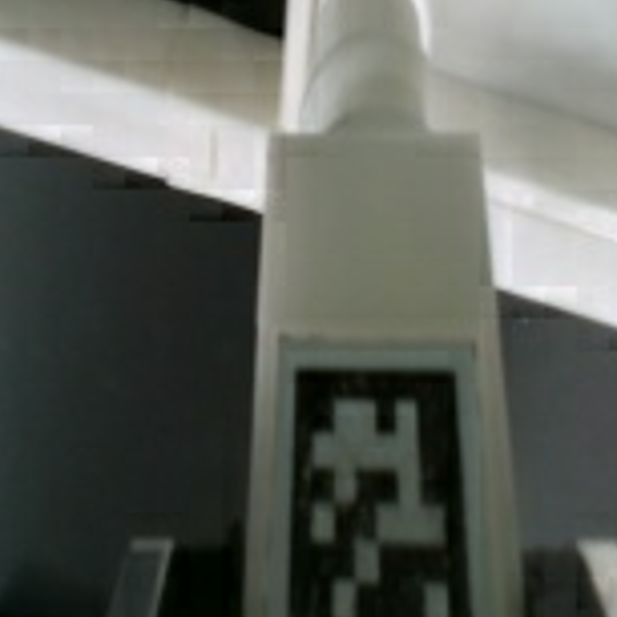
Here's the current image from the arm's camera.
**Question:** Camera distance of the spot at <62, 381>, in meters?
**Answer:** 0.307 metres

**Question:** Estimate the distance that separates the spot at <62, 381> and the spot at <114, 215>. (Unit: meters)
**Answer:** 0.072 metres

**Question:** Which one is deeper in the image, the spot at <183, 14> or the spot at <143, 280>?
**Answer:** the spot at <143, 280>

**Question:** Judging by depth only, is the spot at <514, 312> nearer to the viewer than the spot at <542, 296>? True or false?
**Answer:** false

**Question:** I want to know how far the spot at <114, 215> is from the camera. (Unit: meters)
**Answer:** 0.261 metres

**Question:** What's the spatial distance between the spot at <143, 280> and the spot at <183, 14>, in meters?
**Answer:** 0.081 metres

